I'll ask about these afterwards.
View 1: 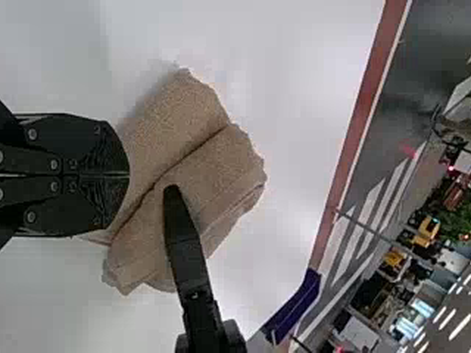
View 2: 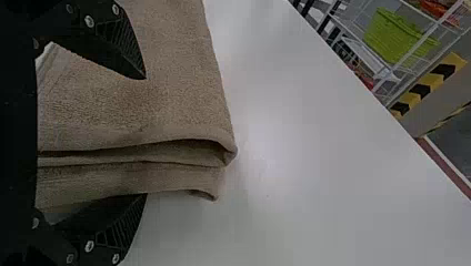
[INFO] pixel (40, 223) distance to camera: 10 centimeters.
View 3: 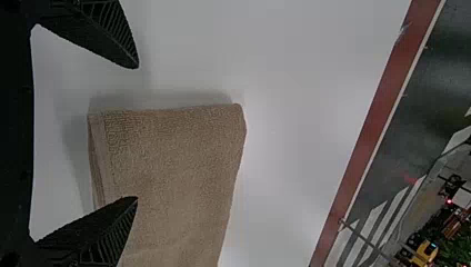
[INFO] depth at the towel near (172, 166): 26 centimeters.
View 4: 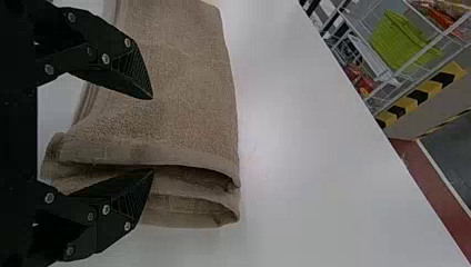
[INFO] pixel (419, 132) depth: 241 centimeters.
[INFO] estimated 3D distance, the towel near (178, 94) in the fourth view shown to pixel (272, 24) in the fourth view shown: 43 centimeters.
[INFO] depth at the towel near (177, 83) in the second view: 24 centimeters.
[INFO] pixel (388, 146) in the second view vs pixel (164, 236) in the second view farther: Pixel (388, 146) in the second view.
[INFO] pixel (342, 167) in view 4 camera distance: 38 centimeters.
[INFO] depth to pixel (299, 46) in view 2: 53 centimeters.
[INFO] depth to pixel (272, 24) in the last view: 59 centimeters.
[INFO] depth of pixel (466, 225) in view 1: 873 centimeters.
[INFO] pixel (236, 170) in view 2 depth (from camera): 23 centimeters.
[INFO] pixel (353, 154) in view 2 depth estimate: 33 centimeters.
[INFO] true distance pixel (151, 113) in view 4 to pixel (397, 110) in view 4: 229 centimeters.
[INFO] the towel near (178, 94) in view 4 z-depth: 26 centimeters.
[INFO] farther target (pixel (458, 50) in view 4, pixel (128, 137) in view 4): Pixel (458, 50) in view 4.
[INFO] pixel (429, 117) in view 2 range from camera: 219 centimeters.
